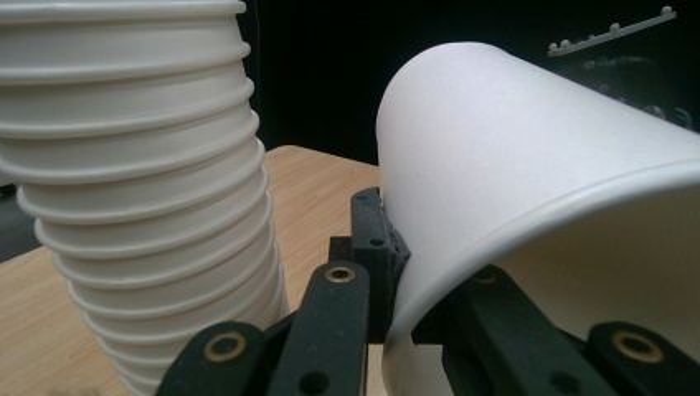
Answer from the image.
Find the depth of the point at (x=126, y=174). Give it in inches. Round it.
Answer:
4 in.
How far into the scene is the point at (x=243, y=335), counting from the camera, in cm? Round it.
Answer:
The camera is 6 cm from the point at (x=243, y=335).
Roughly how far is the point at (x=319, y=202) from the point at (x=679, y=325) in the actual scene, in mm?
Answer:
About 407 mm, straight-line.
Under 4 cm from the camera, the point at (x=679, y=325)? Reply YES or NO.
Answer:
NO
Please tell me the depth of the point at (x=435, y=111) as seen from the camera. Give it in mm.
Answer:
It's about 109 mm away.
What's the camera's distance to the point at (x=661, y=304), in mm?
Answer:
110 mm from the camera.
